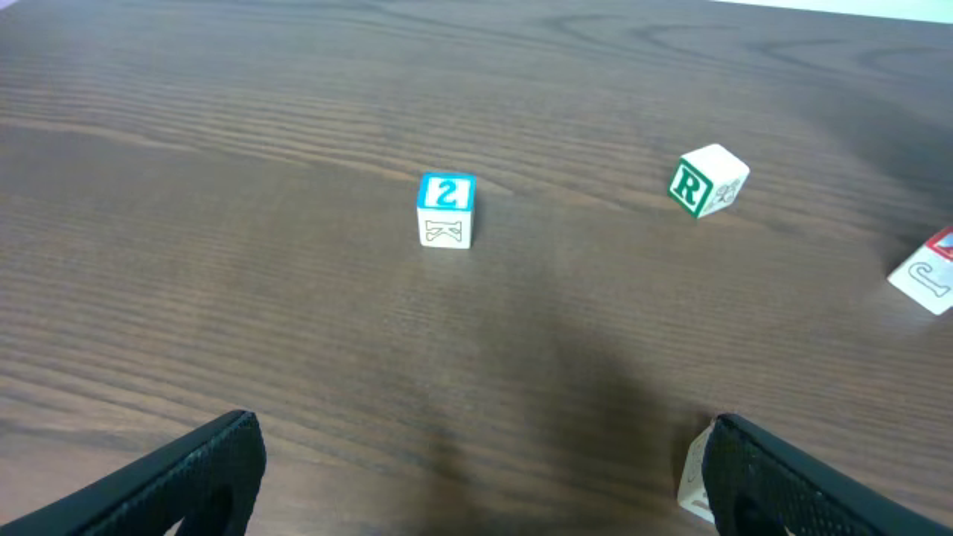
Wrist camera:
In the camera's view, which way, right or left, should the block located at 709,177 be pushed to move it away from the gripper? Format: JSON
=> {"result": "right"}
Suppose the block located at 709,177 stays put and the cube located at 920,277 gets nudged toward it. Seen from the camera, does the cube located at 920,277 slide right or left? Format: JSON
=> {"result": "left"}
Of the two sideways gaps around the cube located at 920,277, is the gap to the left border the smaller one? Format: JSON
=> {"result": "no"}
